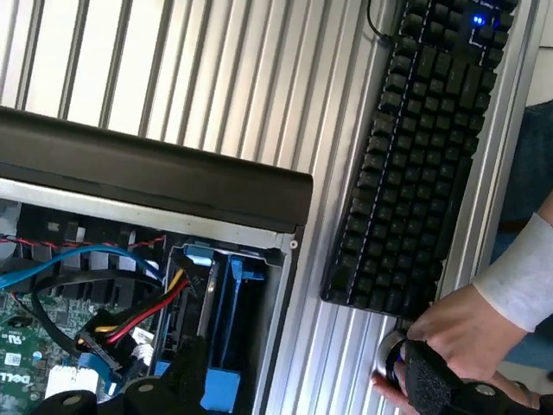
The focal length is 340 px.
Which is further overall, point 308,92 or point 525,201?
point 525,201

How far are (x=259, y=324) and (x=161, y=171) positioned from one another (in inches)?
5.08

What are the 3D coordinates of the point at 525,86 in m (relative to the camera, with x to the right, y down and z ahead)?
(0.301, -0.151, 0.405)

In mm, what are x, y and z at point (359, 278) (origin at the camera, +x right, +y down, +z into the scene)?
(87, 70, 355)

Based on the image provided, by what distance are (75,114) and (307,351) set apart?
0.355m

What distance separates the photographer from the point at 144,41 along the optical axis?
1.139ft

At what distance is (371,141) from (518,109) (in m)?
0.204

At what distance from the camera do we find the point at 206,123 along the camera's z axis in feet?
1.179

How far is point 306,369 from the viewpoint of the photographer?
387 mm

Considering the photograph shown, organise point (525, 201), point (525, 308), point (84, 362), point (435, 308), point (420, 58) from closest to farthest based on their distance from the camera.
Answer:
point (84, 362), point (525, 308), point (435, 308), point (420, 58), point (525, 201)

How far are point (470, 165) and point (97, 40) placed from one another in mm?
412

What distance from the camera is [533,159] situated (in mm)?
396

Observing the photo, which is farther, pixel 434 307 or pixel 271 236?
pixel 434 307

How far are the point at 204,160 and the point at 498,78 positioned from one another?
388mm

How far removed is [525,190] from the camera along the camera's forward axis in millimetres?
401

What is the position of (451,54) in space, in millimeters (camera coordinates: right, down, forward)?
(188, -168, 360)

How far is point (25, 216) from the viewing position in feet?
0.803

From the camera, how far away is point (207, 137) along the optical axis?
36.0cm

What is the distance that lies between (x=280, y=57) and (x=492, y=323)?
0.332m

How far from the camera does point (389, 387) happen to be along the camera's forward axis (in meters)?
0.379

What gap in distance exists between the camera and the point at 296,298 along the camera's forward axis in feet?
1.247

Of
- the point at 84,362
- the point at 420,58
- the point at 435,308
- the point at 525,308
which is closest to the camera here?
the point at 84,362

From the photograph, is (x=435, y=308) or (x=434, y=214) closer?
(x=435, y=308)
